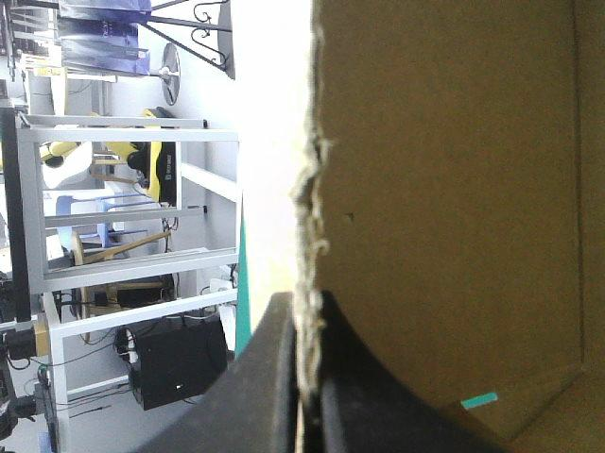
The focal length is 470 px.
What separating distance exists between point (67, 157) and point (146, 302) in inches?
48.15

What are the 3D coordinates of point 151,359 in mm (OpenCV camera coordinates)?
(-696, 741, 2231)

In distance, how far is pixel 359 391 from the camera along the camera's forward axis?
0.07 metres

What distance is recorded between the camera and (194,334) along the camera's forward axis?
7.704ft

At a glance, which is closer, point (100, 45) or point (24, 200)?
point (24, 200)

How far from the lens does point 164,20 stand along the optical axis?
249.0 centimetres

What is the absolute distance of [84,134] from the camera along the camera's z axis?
1816mm

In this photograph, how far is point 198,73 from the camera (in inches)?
127.49

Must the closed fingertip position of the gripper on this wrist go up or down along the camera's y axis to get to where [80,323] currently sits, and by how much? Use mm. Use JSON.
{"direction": "down", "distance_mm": 423}

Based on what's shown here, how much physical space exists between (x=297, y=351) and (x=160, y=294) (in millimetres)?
3711

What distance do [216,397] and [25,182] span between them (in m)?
1.92

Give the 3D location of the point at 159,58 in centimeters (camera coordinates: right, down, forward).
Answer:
(-116.2, -120.7, 392.1)

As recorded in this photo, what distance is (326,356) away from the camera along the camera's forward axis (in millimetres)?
85

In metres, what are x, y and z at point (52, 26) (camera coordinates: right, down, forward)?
(-1.233, -0.887, 2.367)

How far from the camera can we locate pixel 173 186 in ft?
11.24

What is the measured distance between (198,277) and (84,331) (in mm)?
1114

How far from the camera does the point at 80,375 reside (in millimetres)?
2403

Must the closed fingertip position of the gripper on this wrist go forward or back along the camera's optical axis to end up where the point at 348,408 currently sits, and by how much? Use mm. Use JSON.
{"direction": "back", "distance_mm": 51}

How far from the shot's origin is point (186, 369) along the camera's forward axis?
2.32 meters

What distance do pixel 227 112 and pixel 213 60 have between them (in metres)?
0.34

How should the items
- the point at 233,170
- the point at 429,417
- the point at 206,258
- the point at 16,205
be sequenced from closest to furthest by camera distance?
1. the point at 429,417
2. the point at 16,205
3. the point at 206,258
4. the point at 233,170

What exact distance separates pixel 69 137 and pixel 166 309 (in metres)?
0.80

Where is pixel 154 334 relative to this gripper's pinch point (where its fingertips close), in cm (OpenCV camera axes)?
(-69.2, 59.9, 213.2)

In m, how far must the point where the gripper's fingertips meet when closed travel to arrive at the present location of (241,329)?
0.56

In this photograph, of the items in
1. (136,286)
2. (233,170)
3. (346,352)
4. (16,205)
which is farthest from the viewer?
(136,286)

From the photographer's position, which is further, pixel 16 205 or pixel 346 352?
pixel 16 205

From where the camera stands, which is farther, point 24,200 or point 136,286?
point 136,286
